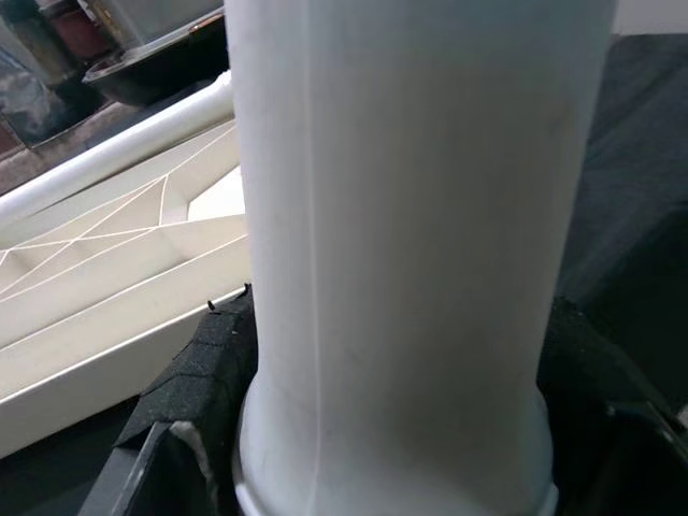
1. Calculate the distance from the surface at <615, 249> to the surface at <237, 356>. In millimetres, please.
Looks like 178 millimetres.
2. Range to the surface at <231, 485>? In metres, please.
Looks like 0.065 metres.
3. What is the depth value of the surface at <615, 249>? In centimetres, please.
Its depth is about 18.8 centimetres.
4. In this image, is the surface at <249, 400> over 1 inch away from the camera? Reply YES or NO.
YES
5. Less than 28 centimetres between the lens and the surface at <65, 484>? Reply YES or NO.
YES
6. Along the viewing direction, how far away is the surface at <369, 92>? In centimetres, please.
Around 4.7 centimetres.
